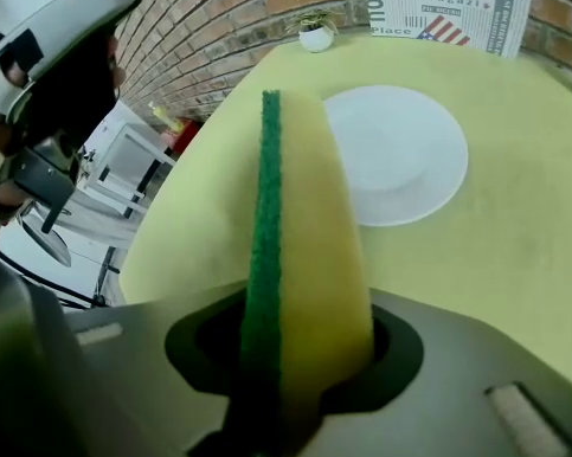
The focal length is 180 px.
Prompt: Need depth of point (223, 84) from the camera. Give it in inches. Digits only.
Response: 20.8

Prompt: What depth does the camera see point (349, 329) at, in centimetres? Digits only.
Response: 7.1

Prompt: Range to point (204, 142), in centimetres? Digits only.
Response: 24.7

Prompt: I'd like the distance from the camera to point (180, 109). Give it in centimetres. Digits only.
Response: 87.2

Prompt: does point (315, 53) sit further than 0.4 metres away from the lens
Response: No.

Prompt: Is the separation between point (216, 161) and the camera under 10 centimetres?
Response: No.

